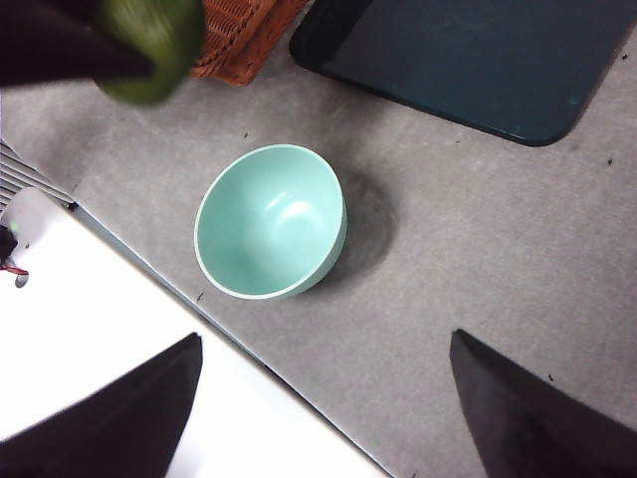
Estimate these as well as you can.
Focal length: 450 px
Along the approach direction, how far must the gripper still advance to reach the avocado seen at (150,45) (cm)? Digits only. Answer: 9.0
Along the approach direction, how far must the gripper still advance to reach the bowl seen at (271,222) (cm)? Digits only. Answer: 25.5
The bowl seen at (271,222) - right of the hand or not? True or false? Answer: False.
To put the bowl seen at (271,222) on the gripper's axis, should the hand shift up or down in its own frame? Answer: down
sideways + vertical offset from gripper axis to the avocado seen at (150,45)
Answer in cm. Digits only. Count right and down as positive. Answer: -7.0, -7.9
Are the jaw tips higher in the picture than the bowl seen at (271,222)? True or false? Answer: False.
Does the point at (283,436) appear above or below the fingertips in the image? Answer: Below.
